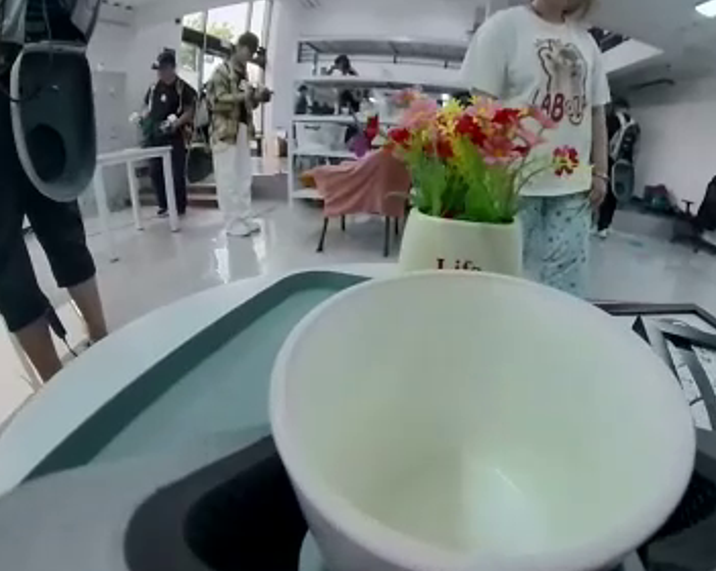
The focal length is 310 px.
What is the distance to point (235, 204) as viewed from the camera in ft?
8.44

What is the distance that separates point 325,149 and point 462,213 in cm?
333.1

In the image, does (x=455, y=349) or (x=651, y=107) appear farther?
(x=651, y=107)

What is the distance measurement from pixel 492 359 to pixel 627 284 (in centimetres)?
261.5

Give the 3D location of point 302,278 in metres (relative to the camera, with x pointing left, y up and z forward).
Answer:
(0.053, 0.007, 0.309)

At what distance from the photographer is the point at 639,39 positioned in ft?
6.83

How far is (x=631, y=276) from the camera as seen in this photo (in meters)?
1.88

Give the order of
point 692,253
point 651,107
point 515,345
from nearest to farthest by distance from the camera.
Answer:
point 515,345, point 692,253, point 651,107

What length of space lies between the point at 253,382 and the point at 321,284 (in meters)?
0.13

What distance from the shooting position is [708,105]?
2.02 meters

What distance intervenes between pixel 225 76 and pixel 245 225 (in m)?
1.18

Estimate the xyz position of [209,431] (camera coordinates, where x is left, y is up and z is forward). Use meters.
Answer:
(0.081, -0.074, 0.158)

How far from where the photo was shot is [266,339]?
232 millimetres

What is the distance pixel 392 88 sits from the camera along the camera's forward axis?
290.9 cm

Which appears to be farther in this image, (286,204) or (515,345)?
(286,204)

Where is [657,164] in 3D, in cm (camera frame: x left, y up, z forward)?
(-469.2, 205.9, 319.9)

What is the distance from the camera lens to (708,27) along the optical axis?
1237 mm

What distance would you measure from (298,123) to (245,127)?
1.01 meters

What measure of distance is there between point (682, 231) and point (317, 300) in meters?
5.18

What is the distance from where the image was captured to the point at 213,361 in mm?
211

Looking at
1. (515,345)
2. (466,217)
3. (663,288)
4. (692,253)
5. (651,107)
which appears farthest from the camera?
(651,107)

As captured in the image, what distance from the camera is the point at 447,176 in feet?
0.79

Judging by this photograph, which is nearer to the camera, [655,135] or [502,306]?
[502,306]
